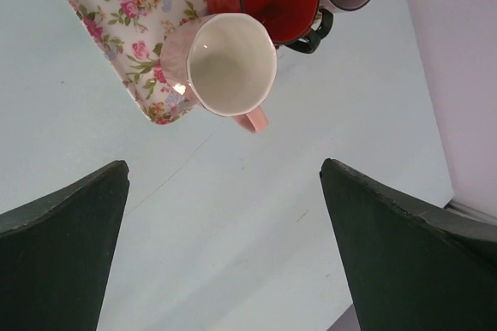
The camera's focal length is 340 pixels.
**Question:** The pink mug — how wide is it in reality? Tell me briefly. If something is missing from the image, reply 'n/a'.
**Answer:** About 10.8 cm across.

